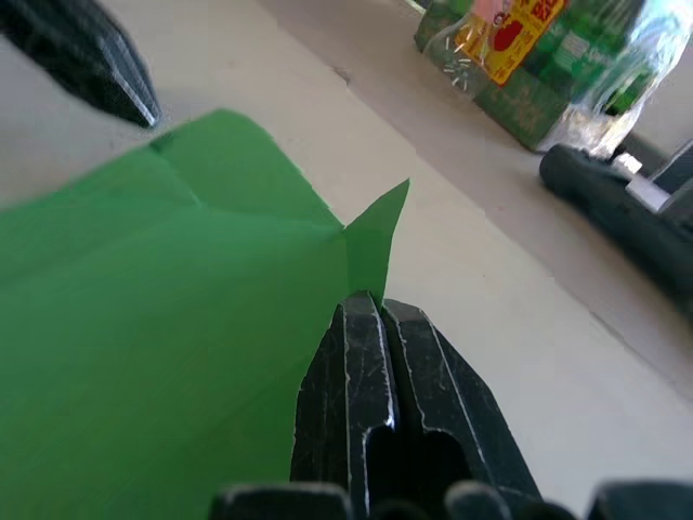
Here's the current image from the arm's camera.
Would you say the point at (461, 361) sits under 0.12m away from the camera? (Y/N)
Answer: Y
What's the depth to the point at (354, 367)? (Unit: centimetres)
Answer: 6.6cm
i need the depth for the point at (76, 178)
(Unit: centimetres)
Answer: 16.1cm
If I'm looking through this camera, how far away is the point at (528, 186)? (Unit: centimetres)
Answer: 32.7cm
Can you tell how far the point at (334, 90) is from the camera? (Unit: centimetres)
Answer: 30.2cm
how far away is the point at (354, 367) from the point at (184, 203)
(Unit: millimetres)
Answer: 121mm
